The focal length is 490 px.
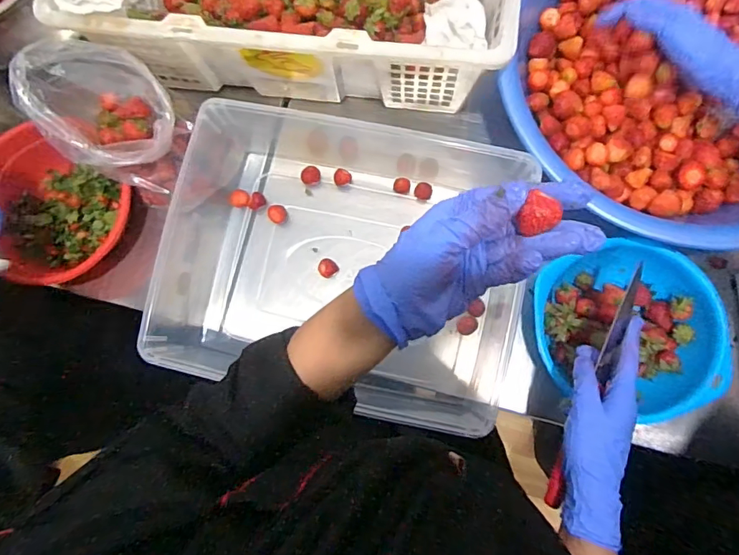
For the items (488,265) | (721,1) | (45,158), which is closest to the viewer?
(488,265)

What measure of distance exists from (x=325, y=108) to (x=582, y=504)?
51.5 centimetres

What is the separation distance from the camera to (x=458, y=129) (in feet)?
2.080

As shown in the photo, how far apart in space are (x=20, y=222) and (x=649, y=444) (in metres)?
0.795

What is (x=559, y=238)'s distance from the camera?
0.876 feet

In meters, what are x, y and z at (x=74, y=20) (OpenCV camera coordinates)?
(-0.291, -0.254, 0.484)

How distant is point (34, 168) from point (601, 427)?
2.330 feet

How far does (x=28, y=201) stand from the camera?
61.1cm

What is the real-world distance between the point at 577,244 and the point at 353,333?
0.466ft

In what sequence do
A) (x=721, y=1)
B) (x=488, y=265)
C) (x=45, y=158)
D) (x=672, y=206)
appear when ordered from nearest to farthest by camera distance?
(x=488, y=265), (x=672, y=206), (x=721, y=1), (x=45, y=158)

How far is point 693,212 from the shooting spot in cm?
53.9

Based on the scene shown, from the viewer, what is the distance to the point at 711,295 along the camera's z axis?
501mm

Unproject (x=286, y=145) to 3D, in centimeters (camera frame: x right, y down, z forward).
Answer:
(-10.5, -16.7, 62.2)

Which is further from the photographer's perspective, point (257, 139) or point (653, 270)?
point (257, 139)

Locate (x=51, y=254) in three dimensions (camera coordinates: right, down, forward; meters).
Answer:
(-0.391, -0.029, 0.603)

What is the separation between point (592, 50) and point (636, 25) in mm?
52

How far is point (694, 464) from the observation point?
59.5 centimetres

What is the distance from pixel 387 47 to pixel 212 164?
23.8 centimetres

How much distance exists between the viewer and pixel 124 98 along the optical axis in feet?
1.747

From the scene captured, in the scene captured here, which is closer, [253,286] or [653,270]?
[653,270]

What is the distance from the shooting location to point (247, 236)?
611 mm

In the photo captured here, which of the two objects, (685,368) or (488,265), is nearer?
(488,265)

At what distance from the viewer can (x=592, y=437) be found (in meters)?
0.391
